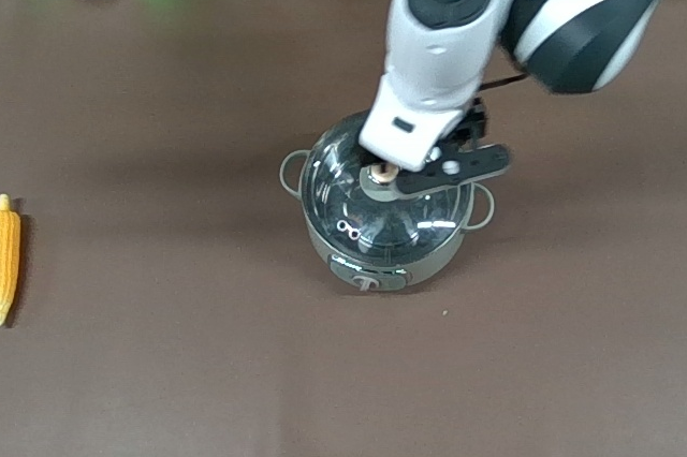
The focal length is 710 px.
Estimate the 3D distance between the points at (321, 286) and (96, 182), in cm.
41.3
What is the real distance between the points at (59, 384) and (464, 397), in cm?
59.5
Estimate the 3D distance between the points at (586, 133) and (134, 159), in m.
0.747
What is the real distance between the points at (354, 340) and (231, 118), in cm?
43.0
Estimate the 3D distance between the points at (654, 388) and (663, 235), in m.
0.238
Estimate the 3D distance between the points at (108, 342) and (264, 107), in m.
0.450
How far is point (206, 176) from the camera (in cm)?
115.7
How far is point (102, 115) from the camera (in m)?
1.198
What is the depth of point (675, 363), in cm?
103.5
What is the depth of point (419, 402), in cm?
102.3
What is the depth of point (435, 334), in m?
1.057
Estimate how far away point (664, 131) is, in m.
1.163
